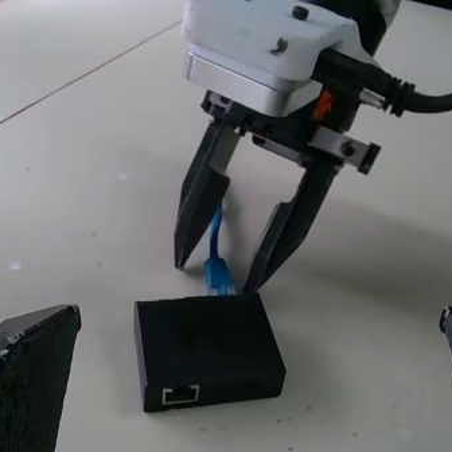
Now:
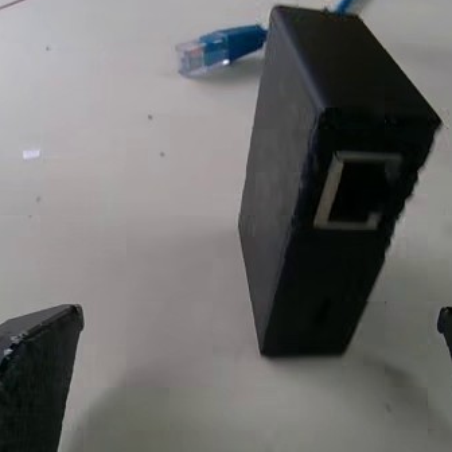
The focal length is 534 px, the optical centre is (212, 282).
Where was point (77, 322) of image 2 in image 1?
on the gripper
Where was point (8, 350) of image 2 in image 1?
on the gripper
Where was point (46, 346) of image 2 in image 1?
on the gripper
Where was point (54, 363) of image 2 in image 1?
on the gripper
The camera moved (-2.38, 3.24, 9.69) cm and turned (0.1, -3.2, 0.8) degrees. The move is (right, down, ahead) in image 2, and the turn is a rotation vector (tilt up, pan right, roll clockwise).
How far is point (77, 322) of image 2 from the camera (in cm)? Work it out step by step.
Same point in image 1: it moves with the camera, so can't triangulate
Depth by eye ≈ 10.0 cm
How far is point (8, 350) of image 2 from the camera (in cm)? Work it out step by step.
Same point in image 1: it moves with the camera, so can't triangulate
Depth by eye ≈ 7.2 cm
